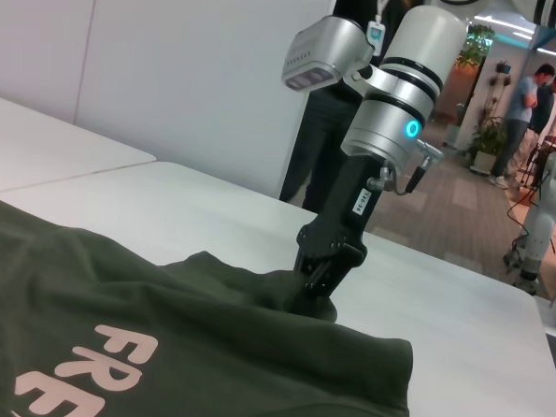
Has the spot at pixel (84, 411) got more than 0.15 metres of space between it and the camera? yes
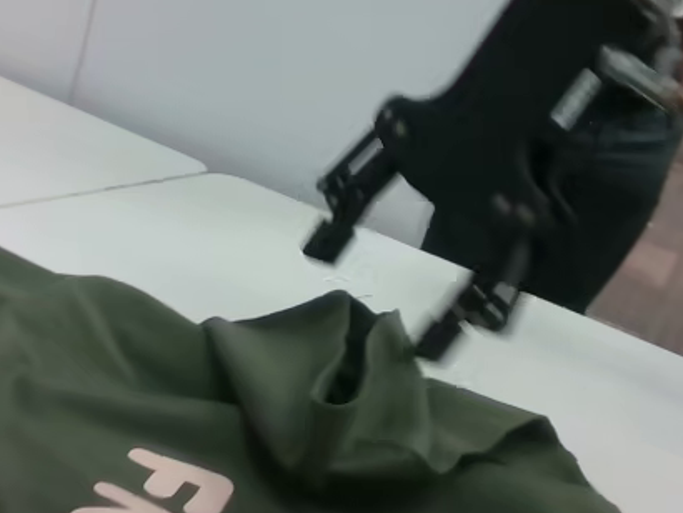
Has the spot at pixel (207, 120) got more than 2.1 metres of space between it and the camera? no
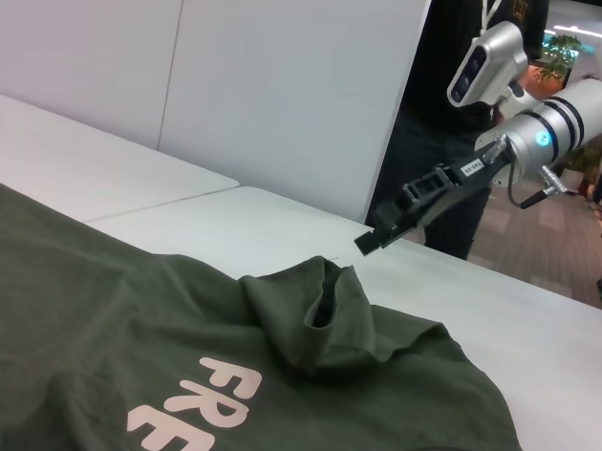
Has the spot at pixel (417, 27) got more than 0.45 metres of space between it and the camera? yes
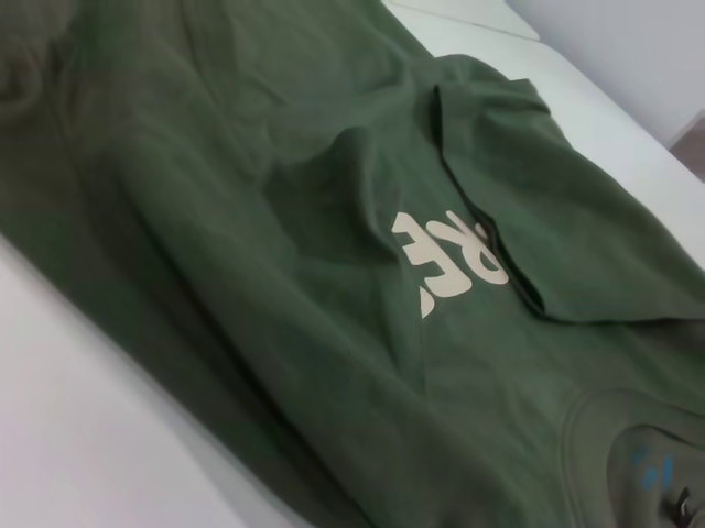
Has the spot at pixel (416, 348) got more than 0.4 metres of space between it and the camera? no
